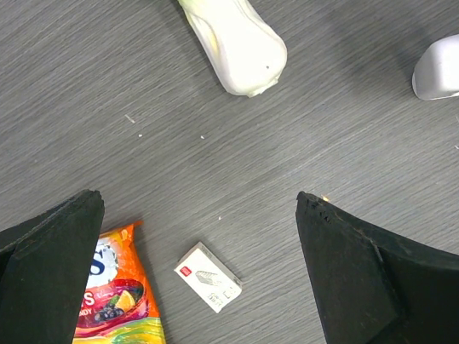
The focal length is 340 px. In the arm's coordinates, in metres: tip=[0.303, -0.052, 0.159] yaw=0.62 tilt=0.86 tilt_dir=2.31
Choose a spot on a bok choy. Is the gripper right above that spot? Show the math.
Bok choy: at (245, 52)
Where the gripper would land: (222, 176)
Offset right in the picture ≈ 0.020 m
Offset up in the picture ≈ 0.090 m
Picture right, in the arm's axes = (cos(yaw), sin(yaw)) = (cos(0.62), sin(0.62)) = (0.814, 0.581)
Picture up, in the arm's axes = (-sin(yaw), cos(yaw)) = (-0.581, 0.814)
Move = offset right × picture right + offset up × picture up = 0.020 × (0.814, 0.581) + 0.090 × (-0.581, 0.814) = (-0.036, 0.085) m
Target = tip + move = (0.303, -0.052) + (-0.036, 0.085) = (0.267, 0.033) m
Length of the move = √((-0.036)² + 0.085²) = 0.092 m
Lined up (within 0.02 m)? 0.092 ≥ 0.02, so no
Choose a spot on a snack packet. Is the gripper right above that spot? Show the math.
Snack packet: at (118, 326)
Where the gripper would land: (222, 176)
Offset right in the picture ≈ -0.087 m
Offset up in the picture ≈ -0.130 m
Picture right, in the arm's axes = (cos(yaw), sin(yaw)) = (cos(0.62), sin(0.62)) = (0.814, 0.581)
Picture up, in the arm's axes = (-sin(yaw), cos(yaw)) = (-0.581, 0.814)
Move = offset right × picture right + offset up × picture up = -0.087 × (0.814, 0.581) + (-0.130) × (-0.581, 0.814) = (0.005, -0.156) m
Target = tip + move = (0.303, -0.052) + (0.005, -0.156) = (0.308, -0.208) m
Length of the move = √(0.005² + (-0.156)²) = 0.156 m
Lined up (within 0.02 m)? 0.156 ≥ 0.02, so no
